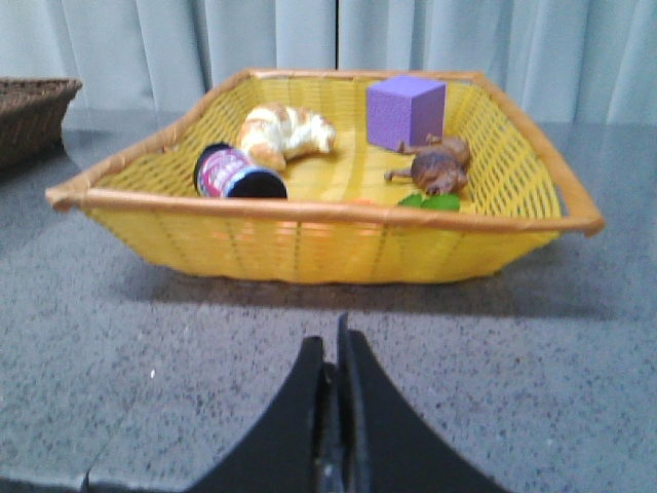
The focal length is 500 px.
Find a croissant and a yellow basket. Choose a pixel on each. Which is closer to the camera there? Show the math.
Croissant: pixel (279, 133), depth ~ 48.9 cm
Yellow basket: pixel (320, 235), depth ~ 26.5 cm
Comparison: 26.5 < 48.9
Closer to the camera: yellow basket
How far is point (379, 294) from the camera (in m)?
0.31
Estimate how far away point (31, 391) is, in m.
0.23
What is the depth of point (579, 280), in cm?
31.7
